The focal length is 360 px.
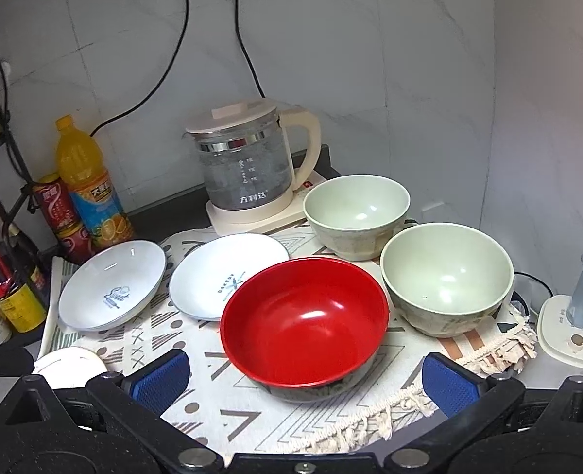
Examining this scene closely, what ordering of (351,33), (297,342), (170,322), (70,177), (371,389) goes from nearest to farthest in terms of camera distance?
(371,389)
(297,342)
(170,322)
(70,177)
(351,33)

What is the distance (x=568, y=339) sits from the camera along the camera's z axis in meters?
0.566

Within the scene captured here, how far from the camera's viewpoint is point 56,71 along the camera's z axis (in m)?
0.480

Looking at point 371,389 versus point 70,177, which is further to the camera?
point 70,177

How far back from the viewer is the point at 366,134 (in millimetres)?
788

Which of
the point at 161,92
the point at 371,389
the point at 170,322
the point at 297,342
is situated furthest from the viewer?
the point at 161,92

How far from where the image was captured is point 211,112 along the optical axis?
0.575m

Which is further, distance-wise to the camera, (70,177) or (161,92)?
(161,92)

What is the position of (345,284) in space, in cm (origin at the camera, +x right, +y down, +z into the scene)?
(5.9, 5.1, 39.1)

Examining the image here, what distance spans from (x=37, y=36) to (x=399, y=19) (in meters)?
0.714

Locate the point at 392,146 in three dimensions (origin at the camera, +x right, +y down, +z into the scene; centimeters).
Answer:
(24.1, -22.1, 82.9)

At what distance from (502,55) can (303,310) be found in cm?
88.2

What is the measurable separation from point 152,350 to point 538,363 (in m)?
0.737

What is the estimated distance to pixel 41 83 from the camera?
1.572ft

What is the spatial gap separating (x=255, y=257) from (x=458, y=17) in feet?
2.486

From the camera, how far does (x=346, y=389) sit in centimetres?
31.1

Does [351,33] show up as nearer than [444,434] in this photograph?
No

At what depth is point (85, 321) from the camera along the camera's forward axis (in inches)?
19.30

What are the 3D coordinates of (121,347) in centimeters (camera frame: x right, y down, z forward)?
(-23.5, 14.6, 44.0)

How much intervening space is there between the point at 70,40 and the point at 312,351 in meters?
0.619

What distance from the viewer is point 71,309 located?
0.492 metres

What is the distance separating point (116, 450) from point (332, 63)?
74.5 cm

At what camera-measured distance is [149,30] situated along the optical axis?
51.7 cm
